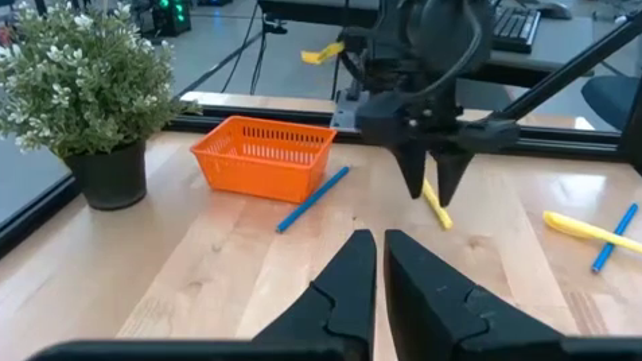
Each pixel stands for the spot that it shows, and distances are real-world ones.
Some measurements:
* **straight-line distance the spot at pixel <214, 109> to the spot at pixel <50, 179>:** 28.4 cm.
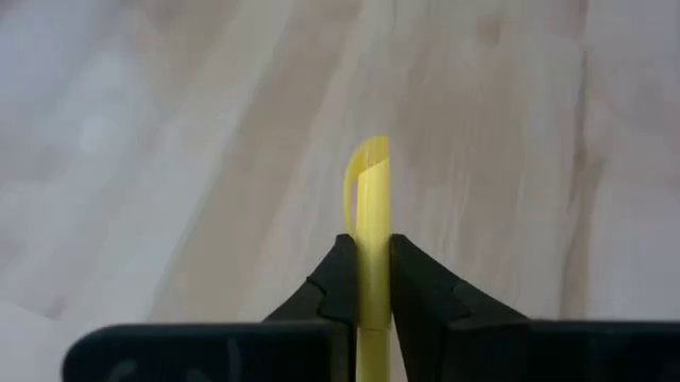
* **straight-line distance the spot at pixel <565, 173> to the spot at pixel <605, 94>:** 5.8 cm.
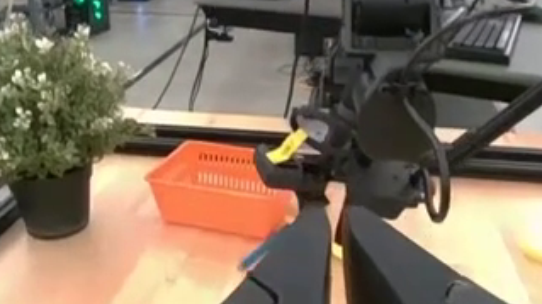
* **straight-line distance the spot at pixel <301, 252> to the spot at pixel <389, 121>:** 34.7 cm.
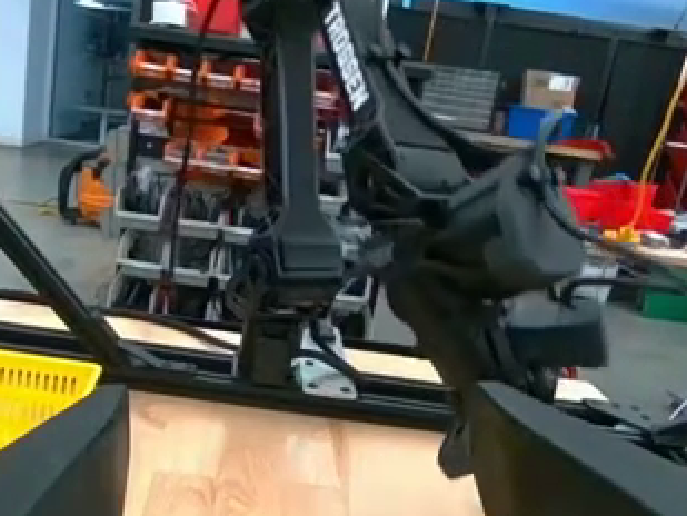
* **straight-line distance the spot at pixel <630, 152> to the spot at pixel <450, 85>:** 139.0 cm.
